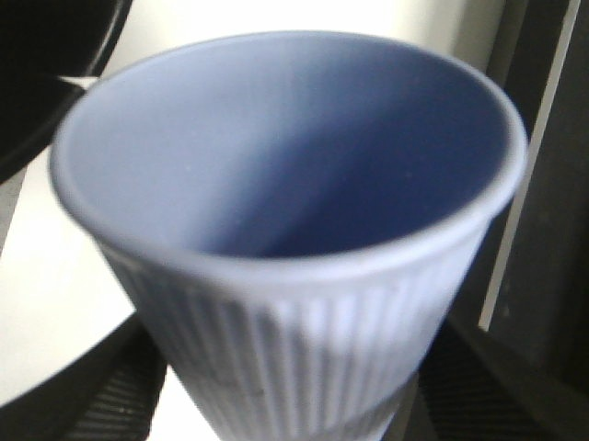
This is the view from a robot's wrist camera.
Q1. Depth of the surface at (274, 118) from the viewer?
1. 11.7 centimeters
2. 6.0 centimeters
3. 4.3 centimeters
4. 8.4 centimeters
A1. 1. 11.7 centimeters

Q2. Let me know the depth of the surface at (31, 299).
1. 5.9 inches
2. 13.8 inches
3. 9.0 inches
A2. 2. 13.8 inches

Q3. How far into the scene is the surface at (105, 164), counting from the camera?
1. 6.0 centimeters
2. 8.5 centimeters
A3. 2. 8.5 centimeters

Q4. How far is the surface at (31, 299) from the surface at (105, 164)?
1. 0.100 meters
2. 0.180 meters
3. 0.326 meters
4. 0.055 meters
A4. 3. 0.326 meters

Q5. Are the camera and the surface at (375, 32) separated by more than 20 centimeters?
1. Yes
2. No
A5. 1. Yes

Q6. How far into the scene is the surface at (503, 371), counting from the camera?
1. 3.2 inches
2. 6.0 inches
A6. 1. 3.2 inches

